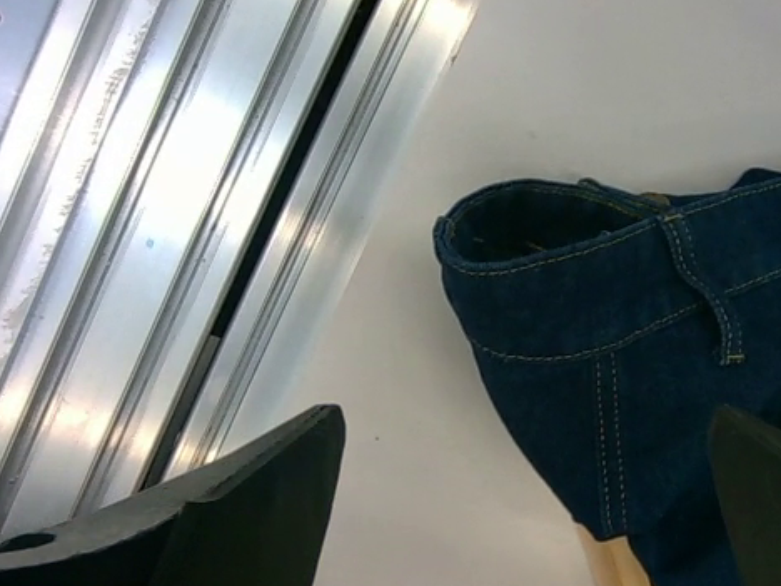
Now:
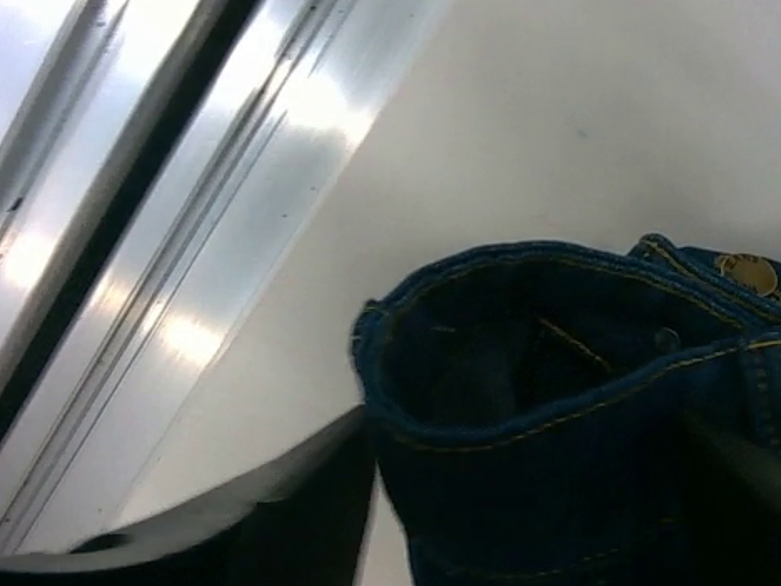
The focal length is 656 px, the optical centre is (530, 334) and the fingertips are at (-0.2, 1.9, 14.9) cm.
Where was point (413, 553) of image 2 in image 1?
[475, 348]
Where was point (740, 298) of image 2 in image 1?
[640, 202]
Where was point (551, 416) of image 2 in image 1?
[543, 258]
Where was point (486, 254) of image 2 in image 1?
[493, 188]
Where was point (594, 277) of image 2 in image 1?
[553, 200]
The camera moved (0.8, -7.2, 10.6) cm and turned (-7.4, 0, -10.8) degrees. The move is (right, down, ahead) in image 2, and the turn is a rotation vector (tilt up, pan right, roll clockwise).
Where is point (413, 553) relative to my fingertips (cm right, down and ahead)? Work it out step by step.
Match in image 1: (475, 348)
Lens distortion: small
Without the rotation = (475, 348) rotated by (7.4, 0, 10.8) degrees = (481, 253)
Disparity in y = 253 - 553 = -300 px
Pixels from centre = 253 - 334 = -81 px
Depth = (focal length · move down - pixels from centre · move ahead) / disparity = (656 · (-7.2) - (-81) · 10.6) / (-300) = (-4723.2 - (-858.6)) / (-300) = -3864.6 / (-300) = 12.9 cm
Right of the camera = (x - centre x) · depth / focal length = (413 - 530) · 12.9 / 656 = -2.3 cm
Down from the camera = (y - centre y) · depth / focal length = (553 - 334) · 12.9 / 656 = 4.3 cm
From the fingertips = (right, down, depth) - fingertips = (-2.3, 4.3, 12.9) - (-0.2, 1.9, 14.9) = (-2.1, 2.4, -2.0) cm
Would closing now pinch that exact spot? maybe
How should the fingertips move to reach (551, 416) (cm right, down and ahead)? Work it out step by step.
Match in image 1: (543, 258)
Lens distortion: small
Without the rotation = (543, 258) rotated by (7.4, 0, 10.8) degrees = (566, 175)
Disparity in y = 175 - 416 = -241 px
Pixels from centre = 175 - 334 = -159 px
Depth = (focal length · move down - pixels from centre · move ahead) / disparity = (656 · (-7.2) - (-159) · 10.6) / (-241) = (-4723.2 - (-1685.4)) / (-241) = -3037.8 / (-241) = 12.6 cm
Right of the camera = (x - centre x) · depth / focal length = (551 - 530) · 12.6 / 656 = 0.4 cm
Down from the camera = (y - centre y) · depth / focal length = (416 - 334) · 12.6 / 656 = 1.6 cm
From the fingertips = (right, down, depth) - fingertips = (0.4, 1.6, 12.6) - (-0.2, 1.9, 14.9) = (0.6, -0.3, -2.3) cm
Would closing now pinch that exact spot? no
